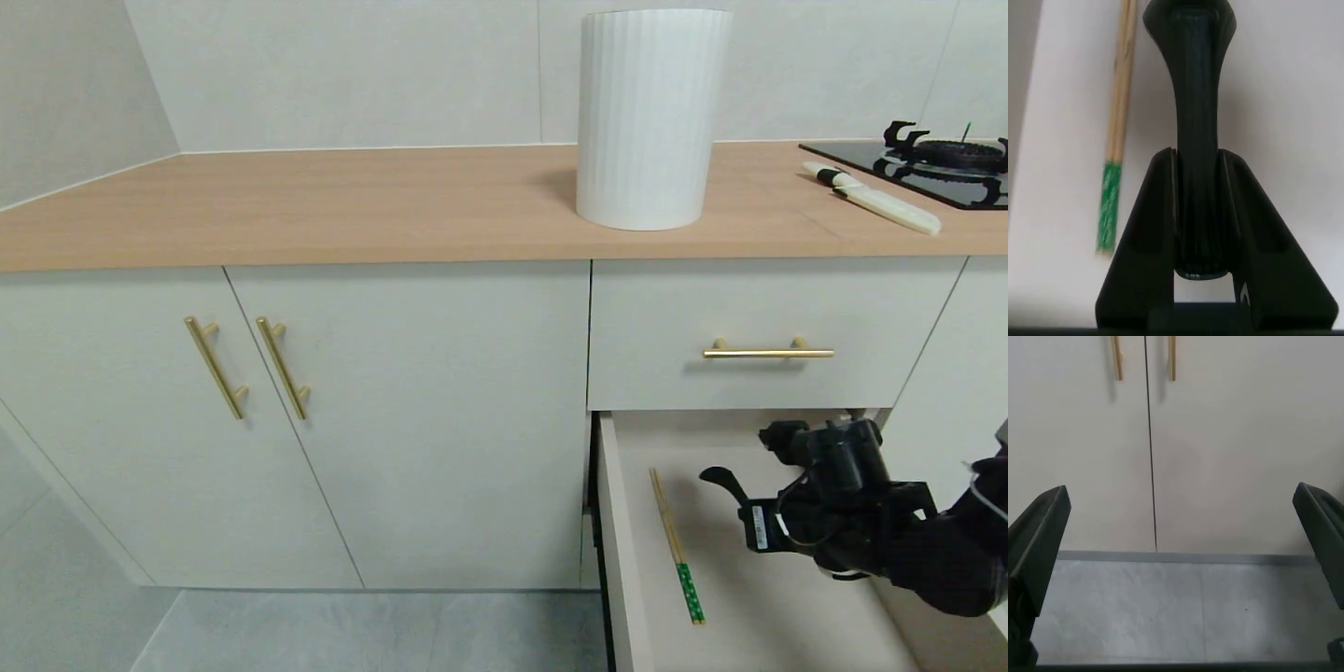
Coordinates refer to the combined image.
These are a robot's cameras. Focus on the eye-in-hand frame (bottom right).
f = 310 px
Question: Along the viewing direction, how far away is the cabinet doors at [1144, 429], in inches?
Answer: 22.2 inches

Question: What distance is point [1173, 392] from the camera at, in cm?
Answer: 51.3 centimeters

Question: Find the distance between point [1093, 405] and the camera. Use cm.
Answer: 52.9 centimeters

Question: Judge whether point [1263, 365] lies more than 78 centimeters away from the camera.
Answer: no

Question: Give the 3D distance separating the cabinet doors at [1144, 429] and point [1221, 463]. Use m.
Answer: 0.169 meters

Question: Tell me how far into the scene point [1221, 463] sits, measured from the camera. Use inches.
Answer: 24.3 inches

